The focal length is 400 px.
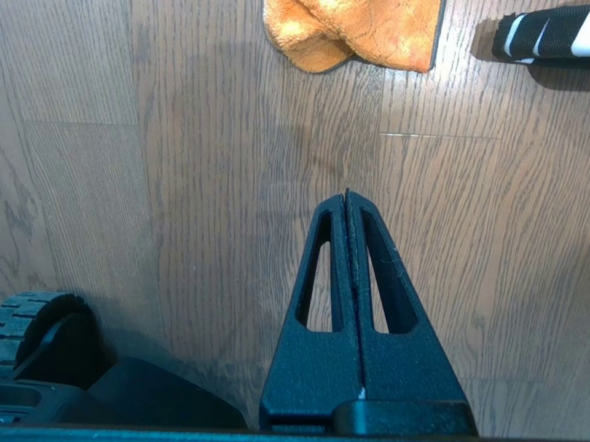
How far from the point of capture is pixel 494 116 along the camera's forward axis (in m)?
0.396

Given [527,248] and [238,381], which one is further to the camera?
[238,381]

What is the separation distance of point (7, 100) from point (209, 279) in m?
0.287

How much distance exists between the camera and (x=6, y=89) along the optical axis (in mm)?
425

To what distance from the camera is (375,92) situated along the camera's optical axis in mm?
399

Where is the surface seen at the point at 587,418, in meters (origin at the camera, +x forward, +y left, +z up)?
(0.518, -0.400, -0.271)

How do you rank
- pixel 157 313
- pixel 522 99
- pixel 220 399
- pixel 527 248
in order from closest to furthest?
1. pixel 522 99
2. pixel 527 248
3. pixel 157 313
4. pixel 220 399

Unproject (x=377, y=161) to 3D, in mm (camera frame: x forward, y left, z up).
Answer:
(423, -89, 64)

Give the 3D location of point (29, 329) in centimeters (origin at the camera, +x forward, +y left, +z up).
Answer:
(41.3, 26.9, -11.0)

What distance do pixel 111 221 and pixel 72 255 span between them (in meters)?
0.073

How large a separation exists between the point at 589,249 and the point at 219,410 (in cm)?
49.6

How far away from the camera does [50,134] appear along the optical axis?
439 mm

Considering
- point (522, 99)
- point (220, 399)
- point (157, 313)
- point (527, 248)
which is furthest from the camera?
point (220, 399)

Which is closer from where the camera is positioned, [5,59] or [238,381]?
[5,59]

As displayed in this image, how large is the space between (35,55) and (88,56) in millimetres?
55

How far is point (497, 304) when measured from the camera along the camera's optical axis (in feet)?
1.550

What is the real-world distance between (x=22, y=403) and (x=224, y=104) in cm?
33.4

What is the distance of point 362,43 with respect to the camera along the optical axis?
33.6 cm

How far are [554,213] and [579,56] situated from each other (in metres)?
0.203

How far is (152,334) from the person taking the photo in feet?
1.721

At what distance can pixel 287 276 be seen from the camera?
48.1cm

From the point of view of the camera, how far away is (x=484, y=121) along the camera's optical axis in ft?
1.310

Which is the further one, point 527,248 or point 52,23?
point 527,248
